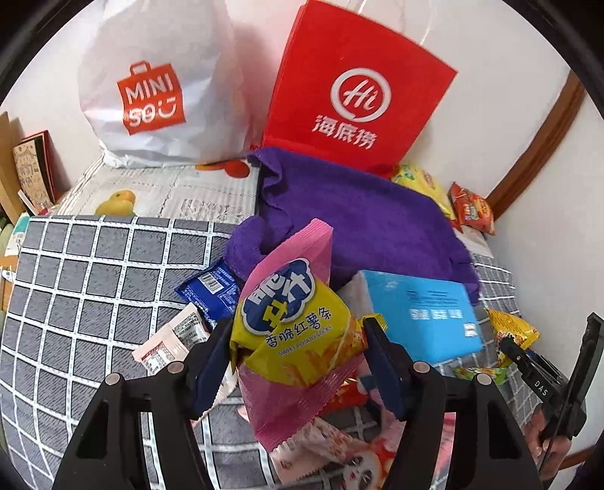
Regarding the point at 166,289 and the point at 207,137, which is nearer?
the point at 166,289

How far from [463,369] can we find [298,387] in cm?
26.9

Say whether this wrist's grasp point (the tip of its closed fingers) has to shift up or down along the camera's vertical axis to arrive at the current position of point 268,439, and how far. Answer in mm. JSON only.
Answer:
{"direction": "down", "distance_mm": 60}

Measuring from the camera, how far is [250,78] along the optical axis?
292 millimetres

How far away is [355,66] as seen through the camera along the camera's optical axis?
8.40 inches

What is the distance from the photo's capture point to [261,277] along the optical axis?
0.110 metres

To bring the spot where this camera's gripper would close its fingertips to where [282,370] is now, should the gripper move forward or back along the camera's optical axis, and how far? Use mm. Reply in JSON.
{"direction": "back", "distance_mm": 44}

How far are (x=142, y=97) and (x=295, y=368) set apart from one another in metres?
0.321

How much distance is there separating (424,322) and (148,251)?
26.1cm

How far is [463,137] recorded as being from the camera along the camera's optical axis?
384 mm

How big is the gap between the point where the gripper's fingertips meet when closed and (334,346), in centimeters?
4.5

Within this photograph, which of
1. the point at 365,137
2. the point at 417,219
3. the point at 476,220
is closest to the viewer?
the point at 365,137

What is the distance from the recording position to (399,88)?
0.232 meters

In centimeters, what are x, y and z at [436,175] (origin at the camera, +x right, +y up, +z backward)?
(35.1, 21.8, -48.3)

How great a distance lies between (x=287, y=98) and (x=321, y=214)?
6.68 inches

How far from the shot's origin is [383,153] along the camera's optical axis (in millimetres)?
324

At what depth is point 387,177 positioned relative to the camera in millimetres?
365

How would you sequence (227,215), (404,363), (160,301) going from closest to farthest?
(404,363), (160,301), (227,215)

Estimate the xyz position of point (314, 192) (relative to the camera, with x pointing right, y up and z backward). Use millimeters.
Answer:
(23, 100, -324)

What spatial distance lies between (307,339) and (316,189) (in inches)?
11.09

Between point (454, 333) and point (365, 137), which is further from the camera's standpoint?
point (365, 137)

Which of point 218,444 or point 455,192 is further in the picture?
point 455,192

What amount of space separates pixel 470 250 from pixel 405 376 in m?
0.482

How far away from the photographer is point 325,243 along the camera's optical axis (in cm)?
12.5

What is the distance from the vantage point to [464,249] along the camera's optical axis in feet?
1.010

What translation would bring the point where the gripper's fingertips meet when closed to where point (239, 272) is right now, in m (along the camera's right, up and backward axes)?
(-0.053, 0.025, -0.076)

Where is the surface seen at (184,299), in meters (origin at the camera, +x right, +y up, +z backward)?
(-0.095, -0.032, -0.176)
